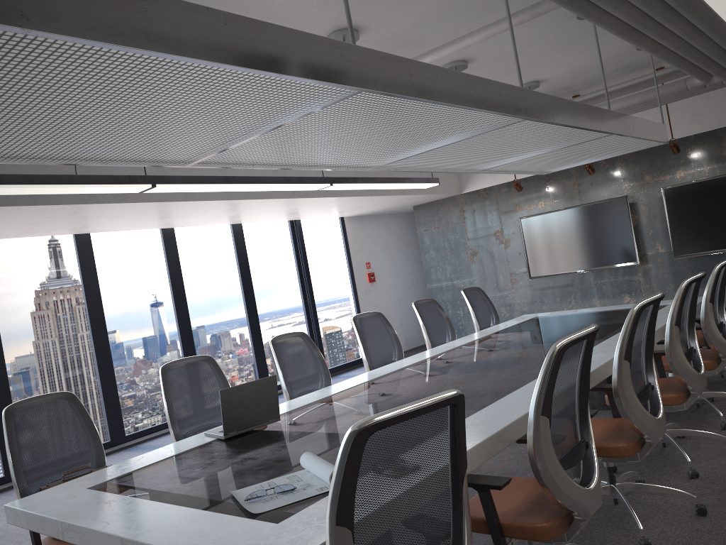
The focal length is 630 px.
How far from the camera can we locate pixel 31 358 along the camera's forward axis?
680 centimetres

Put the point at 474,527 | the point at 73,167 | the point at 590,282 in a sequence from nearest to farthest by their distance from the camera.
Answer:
the point at 474,527
the point at 73,167
the point at 590,282

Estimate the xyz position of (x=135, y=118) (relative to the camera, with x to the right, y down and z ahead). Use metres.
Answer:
(-0.94, -0.64, 2.61)

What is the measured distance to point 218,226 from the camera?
892cm

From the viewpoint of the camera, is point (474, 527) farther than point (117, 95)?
Yes

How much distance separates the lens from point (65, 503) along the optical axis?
2771mm

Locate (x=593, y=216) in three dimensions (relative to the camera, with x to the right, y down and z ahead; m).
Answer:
(3.24, -0.78, 8.83)

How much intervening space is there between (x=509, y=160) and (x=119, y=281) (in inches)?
191

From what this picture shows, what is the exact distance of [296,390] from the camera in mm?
4735

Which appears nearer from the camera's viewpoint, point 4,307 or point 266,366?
point 4,307

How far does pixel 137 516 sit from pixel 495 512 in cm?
139

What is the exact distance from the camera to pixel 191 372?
427 cm

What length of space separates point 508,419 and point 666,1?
2752 millimetres

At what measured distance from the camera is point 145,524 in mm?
2310

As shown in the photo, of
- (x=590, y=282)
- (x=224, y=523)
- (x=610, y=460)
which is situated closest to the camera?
(x=224, y=523)

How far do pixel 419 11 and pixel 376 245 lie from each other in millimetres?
6920

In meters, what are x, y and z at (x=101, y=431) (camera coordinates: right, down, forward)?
(-3.02, 1.84, 7.26)

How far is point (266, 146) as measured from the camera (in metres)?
3.52

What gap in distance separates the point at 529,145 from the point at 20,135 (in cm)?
378

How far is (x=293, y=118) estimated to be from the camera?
2.97 metres

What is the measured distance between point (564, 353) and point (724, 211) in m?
6.57

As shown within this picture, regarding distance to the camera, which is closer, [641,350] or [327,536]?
[327,536]

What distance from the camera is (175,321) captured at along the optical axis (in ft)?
26.9
